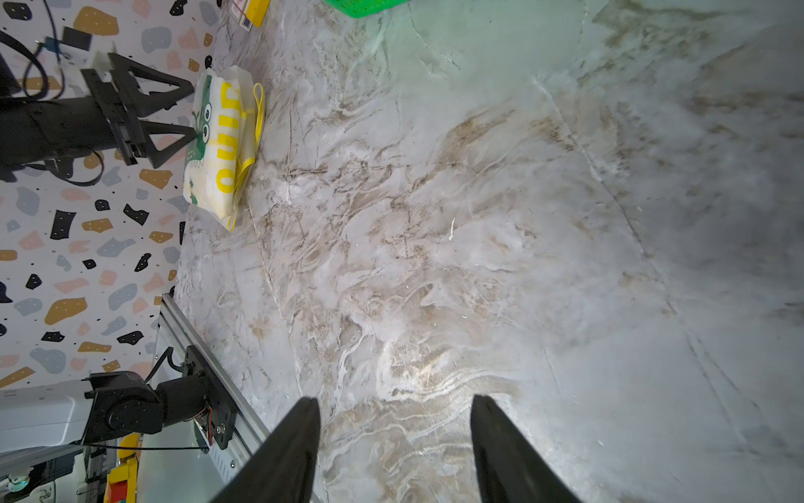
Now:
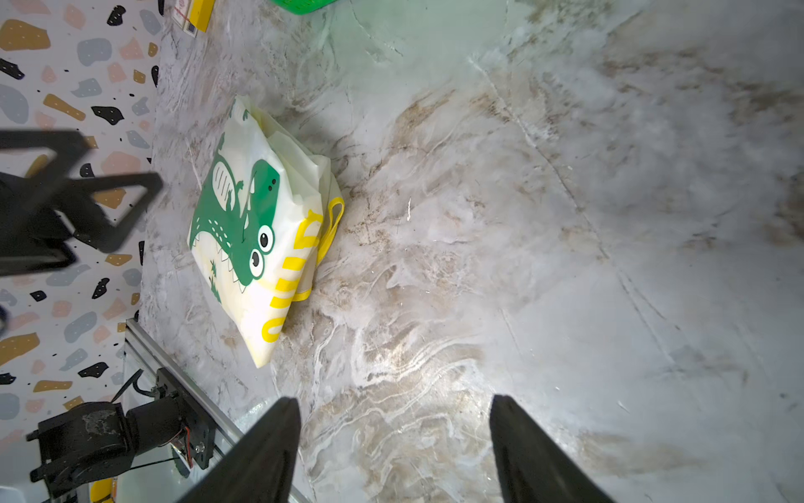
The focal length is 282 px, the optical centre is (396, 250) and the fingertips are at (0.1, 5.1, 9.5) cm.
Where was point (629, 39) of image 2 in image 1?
[727, 75]
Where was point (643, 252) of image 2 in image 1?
[720, 314]
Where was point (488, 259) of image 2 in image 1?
[534, 293]
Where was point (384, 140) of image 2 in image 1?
[431, 154]
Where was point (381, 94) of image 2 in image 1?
[432, 106]
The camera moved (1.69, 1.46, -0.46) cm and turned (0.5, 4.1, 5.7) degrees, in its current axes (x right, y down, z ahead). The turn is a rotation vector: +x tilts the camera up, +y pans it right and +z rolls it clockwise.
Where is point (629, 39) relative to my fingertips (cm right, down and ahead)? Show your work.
In image 1: (727, 75)
Lens distortion: small
Corrected for the turn = (727, 75) rotated by (-0.5, -4.1, -5.7) degrees = (664, 63)
Disparity in x = 664 - 629 = 35 px
Pixels from centre = 664 - 396 = 268 px
Depth = (focal length * move right - pixels from centre * move ahead) / disparity = (282 * 1.69 - 268 * (-0.46)) / 35 = (476.58 - (-123.28)) / 35 = 599.86 / 35 = 17.1 cm
Right of the camera ~ 14.2 cm
Down from the camera ~ -11.9 cm
Offset = (right, down, depth) - fingertips = (14.2, -11.9, 17.1) - (0.1, 5.1, 9.5) = (14.1, -17.0, 7.6) cm
Between the fingers? no
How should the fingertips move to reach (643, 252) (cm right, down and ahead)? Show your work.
In image 1: (720, 314)
Lens distortion: small
Corrected for the turn = (720, 314) rotated by (-0.5, -4.1, -5.7) degrees = (681, 283)
Disparity in x = 681 - 643 = 38 px
Pixels from centre = 681 - 396 = 285 px
Depth = (focal length * move right - pixels from centre * move ahead) / disparity = (282 * 1.69 - 285 * (-0.46)) / 38 = (476.58 - (-131.1)) / 38 = 607.68 / 38 = 16.0 cm
Right of the camera = (x - centre x) * depth / focal length = (643 - 396) * 16.0 / 282 = 14.0 cm
Down from the camera = (y - centre y) * depth / focal length = (252 - 250) * 16.0 / 282 = 0.1 cm
Offset = (right, down, depth) - fingertips = (14.0, 0.1, 16.0) - (0.1, 5.1, 9.5) = (13.9, -5.0, 6.5) cm
Between the fingers? no
